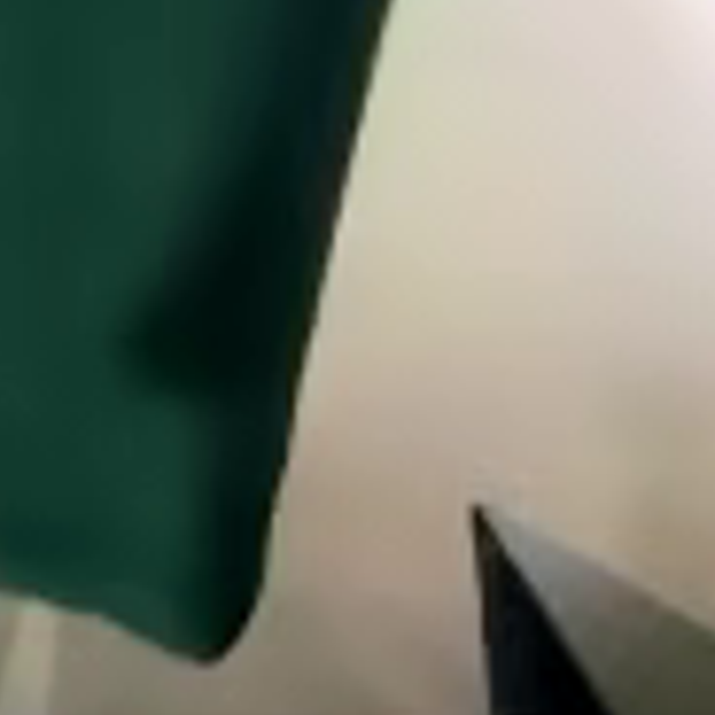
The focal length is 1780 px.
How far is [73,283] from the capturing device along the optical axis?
0.660 feet

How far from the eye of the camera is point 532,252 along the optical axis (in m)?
0.173

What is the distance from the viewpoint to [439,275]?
18.1 centimetres

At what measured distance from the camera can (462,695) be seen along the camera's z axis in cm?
22.0

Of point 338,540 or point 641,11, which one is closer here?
point 641,11

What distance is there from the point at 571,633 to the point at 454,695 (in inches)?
3.43

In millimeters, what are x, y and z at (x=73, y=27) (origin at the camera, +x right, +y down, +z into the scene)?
(-29, -34, 179)

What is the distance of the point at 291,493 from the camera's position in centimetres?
21.3

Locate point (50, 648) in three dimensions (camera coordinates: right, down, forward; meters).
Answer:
(-0.046, 0.043, 0.263)

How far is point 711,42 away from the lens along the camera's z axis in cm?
15.2

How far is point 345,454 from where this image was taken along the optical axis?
0.204 meters

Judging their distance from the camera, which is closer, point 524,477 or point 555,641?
point 555,641

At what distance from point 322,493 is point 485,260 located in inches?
1.78

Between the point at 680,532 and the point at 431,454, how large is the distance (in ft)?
0.091

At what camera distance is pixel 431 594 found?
211mm

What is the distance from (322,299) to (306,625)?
5.4 cm

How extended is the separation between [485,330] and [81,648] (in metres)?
0.104

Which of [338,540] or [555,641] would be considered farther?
[338,540]

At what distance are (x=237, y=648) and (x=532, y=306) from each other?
0.082 meters

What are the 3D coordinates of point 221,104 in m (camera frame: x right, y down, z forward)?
(-0.014, -0.025, 0.178)

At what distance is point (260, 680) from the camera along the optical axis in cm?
24.0
